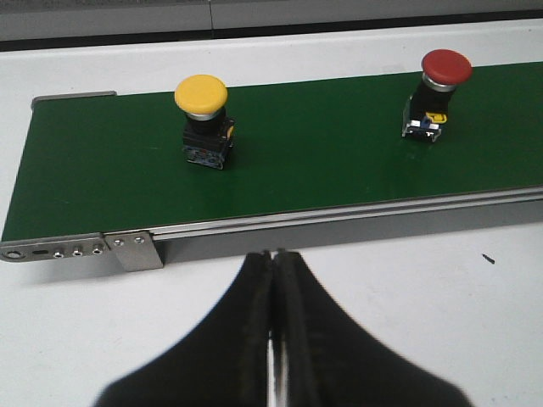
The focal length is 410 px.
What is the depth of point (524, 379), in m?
0.332
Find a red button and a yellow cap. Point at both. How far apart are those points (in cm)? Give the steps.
Red button: at (447, 67), depth ≈ 32.1 cm
Yellow cap: at (202, 93), depth ≈ 30.1 cm
Offset in the image plane ≈ 18.6 cm
Depth offset = 32.1 - 30.1 = 2.0 cm
Straight-line distance = sqrt(offset in the image plane^2 + depth offset^2) = sqrt(18.6^2 + 2.0^2) = 18.7 cm
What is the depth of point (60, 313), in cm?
35.2
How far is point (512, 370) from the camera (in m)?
0.336
